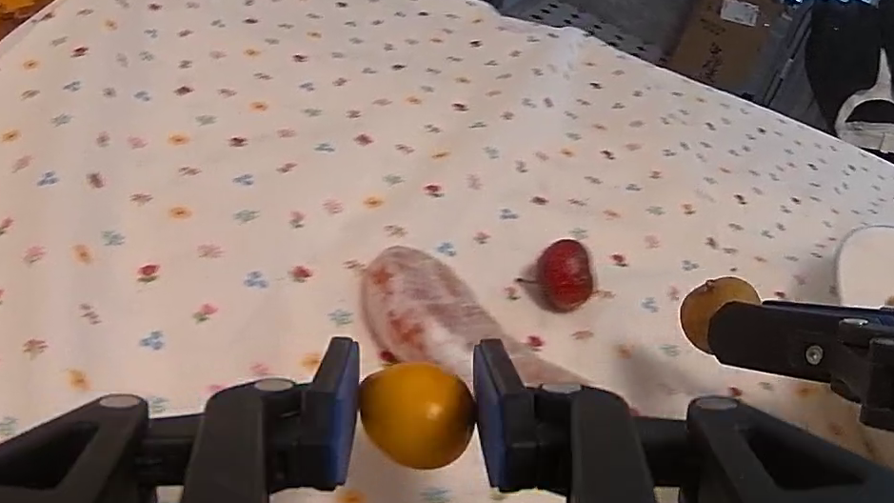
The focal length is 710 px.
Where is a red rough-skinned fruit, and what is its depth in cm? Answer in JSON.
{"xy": [562, 267], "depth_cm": 26.1}
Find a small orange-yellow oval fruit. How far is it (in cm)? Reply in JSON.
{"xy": [414, 409], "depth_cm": 13.1}
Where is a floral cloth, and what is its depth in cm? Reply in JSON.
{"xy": [154, 193], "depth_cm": 25.9}
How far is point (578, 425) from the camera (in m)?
0.091
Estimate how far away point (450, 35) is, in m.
0.448
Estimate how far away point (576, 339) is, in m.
0.258
